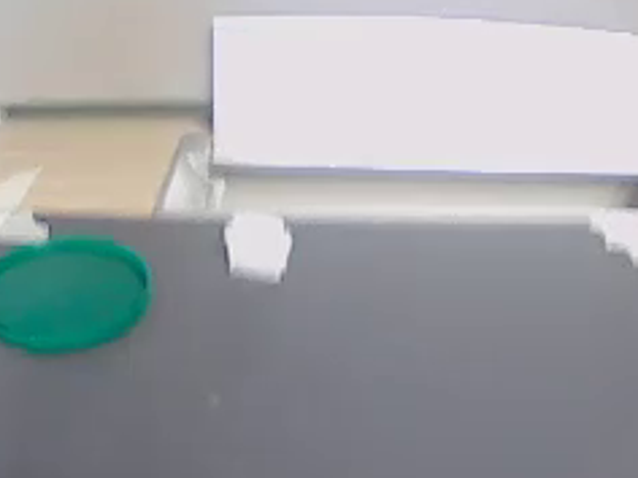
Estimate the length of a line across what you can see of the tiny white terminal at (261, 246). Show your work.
Actual span ≈ 3.3 cm
Edges: (224, 239), (290, 252)
Apparent span = sqrt((290 - 224)^2 + (252 - 239)^2) = 67 px
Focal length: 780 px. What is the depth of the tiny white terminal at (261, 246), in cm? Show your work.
Depth = focal length * actual span / apparent span = 780 * 3.3 / 67 = 38.4 cm
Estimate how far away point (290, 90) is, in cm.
48.3
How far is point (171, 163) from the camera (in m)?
0.462
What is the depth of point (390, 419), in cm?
26.5
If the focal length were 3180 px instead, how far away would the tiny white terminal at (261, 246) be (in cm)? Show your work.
Depth = focal length * actual span / apparent span = 3180 * 3.3 / 67 = 156.6 cm
